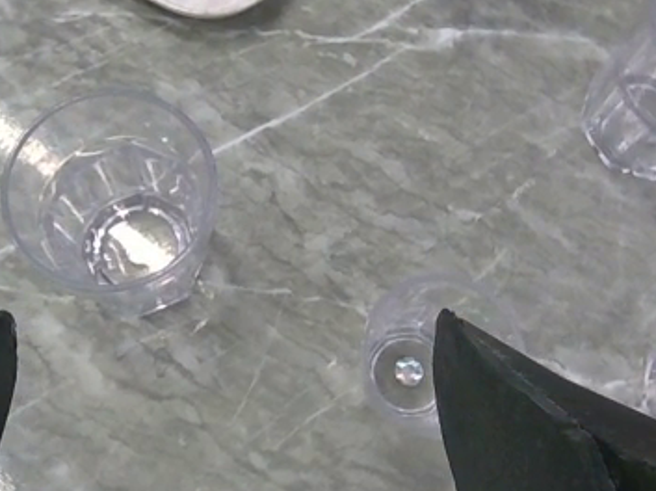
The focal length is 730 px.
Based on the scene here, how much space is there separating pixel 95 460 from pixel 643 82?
0.322 metres

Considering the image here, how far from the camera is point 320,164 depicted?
38.2 centimetres

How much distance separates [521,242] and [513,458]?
285mm

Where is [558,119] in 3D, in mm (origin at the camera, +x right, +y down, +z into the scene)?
(122, -67, 404)

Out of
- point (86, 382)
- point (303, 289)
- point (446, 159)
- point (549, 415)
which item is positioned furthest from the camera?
point (446, 159)

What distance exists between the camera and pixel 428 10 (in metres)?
0.416

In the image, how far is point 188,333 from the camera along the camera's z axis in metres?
0.349

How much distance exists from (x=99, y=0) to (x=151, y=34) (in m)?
0.037

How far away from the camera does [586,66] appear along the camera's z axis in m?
0.416

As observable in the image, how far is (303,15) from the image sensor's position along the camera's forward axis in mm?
406

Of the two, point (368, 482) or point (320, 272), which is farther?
point (320, 272)

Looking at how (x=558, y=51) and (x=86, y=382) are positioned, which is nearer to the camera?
(x=86, y=382)

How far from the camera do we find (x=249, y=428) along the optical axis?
340mm

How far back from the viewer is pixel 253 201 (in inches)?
14.65

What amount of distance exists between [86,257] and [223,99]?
0.112m

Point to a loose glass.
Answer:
(112, 199)

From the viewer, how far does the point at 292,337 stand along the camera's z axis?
1.163ft

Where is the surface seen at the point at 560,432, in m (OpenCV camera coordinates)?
(0.028, 0.022, 0.091)
